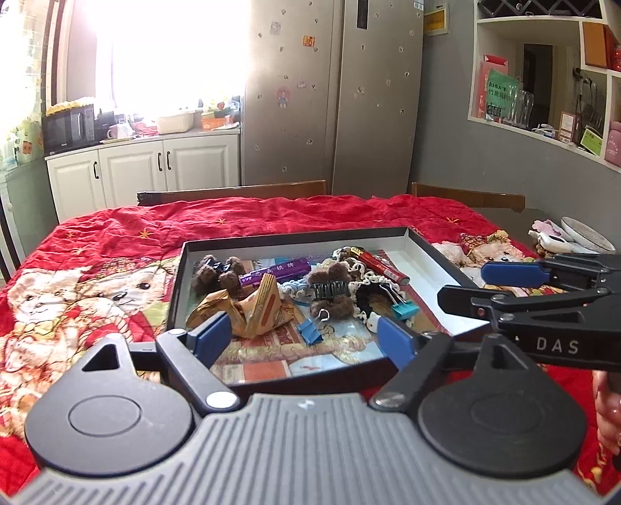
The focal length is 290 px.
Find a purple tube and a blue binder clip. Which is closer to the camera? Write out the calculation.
Purple tube: at (294, 269), depth ~ 31.9 cm
Blue binder clip: at (309, 332), depth ~ 26.3 cm
Comparison: 26.3 < 31.9
Closer: blue binder clip
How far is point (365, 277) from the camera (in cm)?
30.7
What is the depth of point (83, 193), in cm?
143.4
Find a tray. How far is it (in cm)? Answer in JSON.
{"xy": [406, 249], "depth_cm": 41.6}
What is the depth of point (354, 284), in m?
0.31
